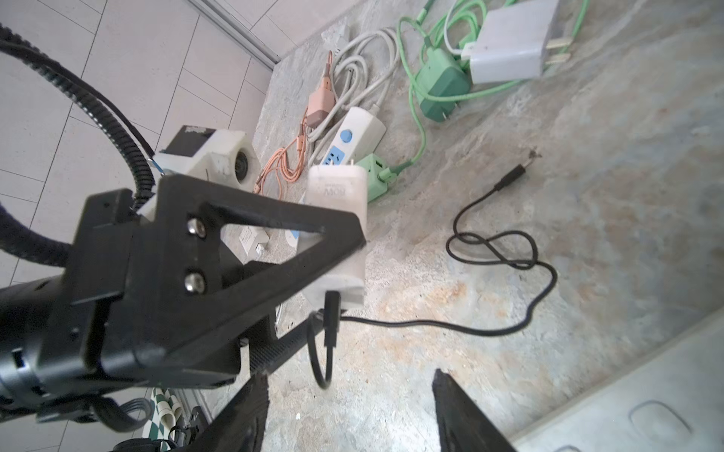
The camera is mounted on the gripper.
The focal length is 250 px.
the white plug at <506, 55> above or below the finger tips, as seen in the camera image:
above
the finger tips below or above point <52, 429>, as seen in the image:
above
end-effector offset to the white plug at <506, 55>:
right: 12.1 cm / up: 12.0 cm / forward: 17.9 cm
